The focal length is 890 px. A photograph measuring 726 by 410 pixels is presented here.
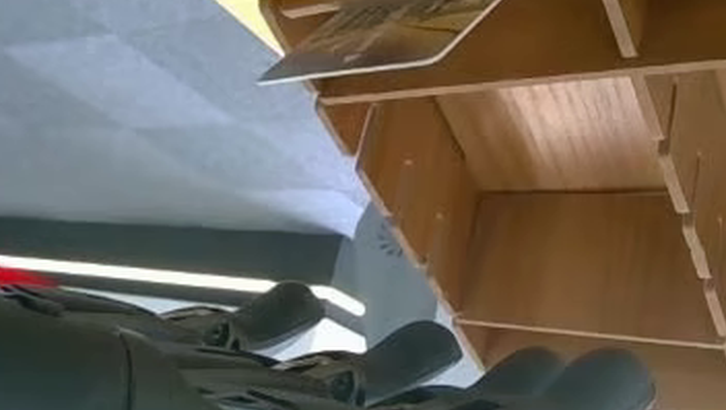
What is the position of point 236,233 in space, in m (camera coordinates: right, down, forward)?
(-0.502, 0.111, 3.615)

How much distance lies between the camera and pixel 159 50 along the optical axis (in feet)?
7.55

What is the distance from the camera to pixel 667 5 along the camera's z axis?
21.3cm

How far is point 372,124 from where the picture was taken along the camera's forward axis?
0.955 ft

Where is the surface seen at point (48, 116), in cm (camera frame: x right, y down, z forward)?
(-101.3, -29.0, 292.1)

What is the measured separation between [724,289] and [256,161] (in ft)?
8.72

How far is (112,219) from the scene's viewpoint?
3.85m

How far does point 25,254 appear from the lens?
403.8cm

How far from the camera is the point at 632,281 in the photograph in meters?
0.29

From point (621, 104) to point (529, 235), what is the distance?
6.4 cm

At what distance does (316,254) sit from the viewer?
3427mm

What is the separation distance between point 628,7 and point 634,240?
11.2 cm

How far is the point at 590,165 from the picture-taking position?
30.6 centimetres

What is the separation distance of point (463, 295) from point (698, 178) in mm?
109

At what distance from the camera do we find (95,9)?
7.107 ft

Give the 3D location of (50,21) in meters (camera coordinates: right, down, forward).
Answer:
(-0.793, -0.470, 2.283)
